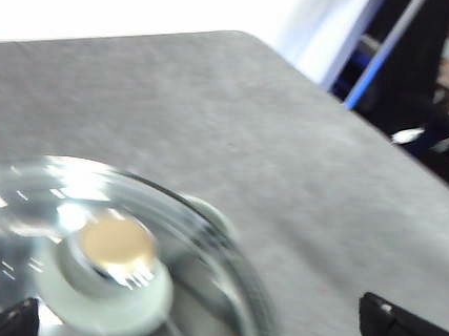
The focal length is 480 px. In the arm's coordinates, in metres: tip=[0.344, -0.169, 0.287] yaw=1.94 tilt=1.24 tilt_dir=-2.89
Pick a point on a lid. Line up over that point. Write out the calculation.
Lid: pixel (55, 310)
Going straight down, the gripper lands: below the picture
Offset right in the picture: about -0.041 m
Offset up in the picture: about 0.069 m
Picture right, in the arm's axes = (cos(yaw), sin(yaw)) = (cos(1.94), sin(1.94)) = (-0.361, 0.933)
Picture up, in the arm's axes = (-sin(yaw), cos(yaw)) = (-0.933, -0.361)
Move = offset right * picture right + offset up * picture up = -0.041 * (-0.361, 0.933) + 0.069 * (-0.933, -0.361) = (-0.050, -0.063) m
Target = tip + move = (0.344, -0.169) + (-0.050, -0.063) = (0.294, -0.232) m
Length of the move = sqrt((-0.050)^2 + (-0.063)^2) = 0.080 m
Lined up before the move (within 0.02 m)? 0.080 >= 0.02, so no
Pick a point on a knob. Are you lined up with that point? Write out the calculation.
Knob: pixel (116, 271)
Going straight down, the gripper lands: below the picture
Offset right in the picture: about -0.018 m
Offset up in the picture: about 0.076 m
Picture right, in the arm's axes = (cos(yaw), sin(yaw)) = (cos(1.94), sin(1.94)) = (-0.361, 0.933)
Picture up, in the arm's axes = (-sin(yaw), cos(yaw)) = (-0.933, -0.361)
Move = offset right * picture right + offset up * picture up = -0.018 * (-0.361, 0.933) + 0.076 * (-0.933, -0.361) = (-0.064, -0.044) m
Target = tip + move = (0.344, -0.169) + (-0.064, -0.044) = (0.280, -0.213) m
Length of the move = sqrt((-0.064)^2 + (-0.044)^2) = 0.078 m
Lined up (within 0.02 m)? 0.078 >= 0.02, so no
